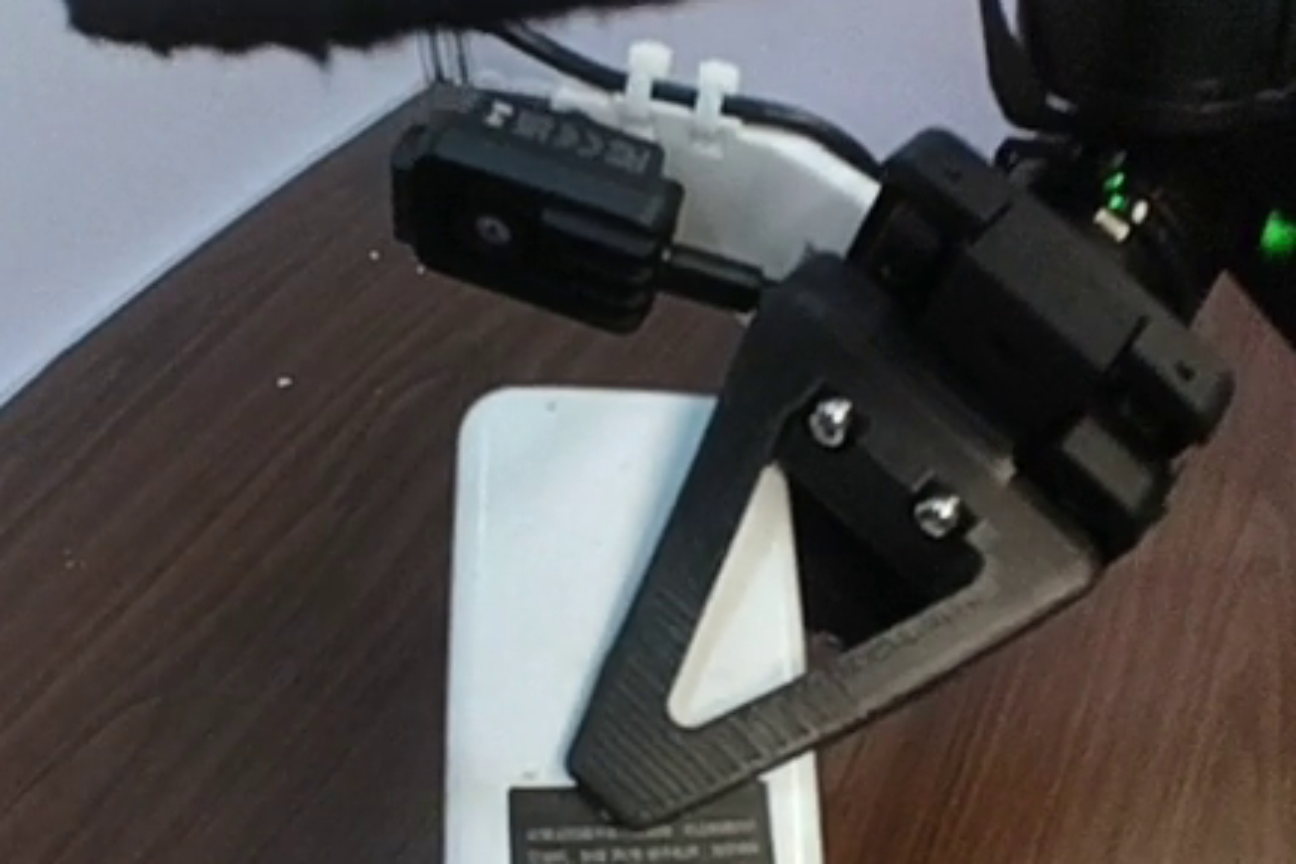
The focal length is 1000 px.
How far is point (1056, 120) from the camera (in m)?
0.18
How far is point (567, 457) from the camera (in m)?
0.16
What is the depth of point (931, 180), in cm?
13.9
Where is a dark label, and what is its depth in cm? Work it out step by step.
Location: (576, 859)
Opposite edges: (514, 849), (770, 842)
Size in the image = √((770 - 514)² + (849 - 842)²) = 256 px
Real size ≈ 3.6 cm
Depth = focal length × real size / size in the image = 1000 × 3.6 / 256 = 14.1 cm
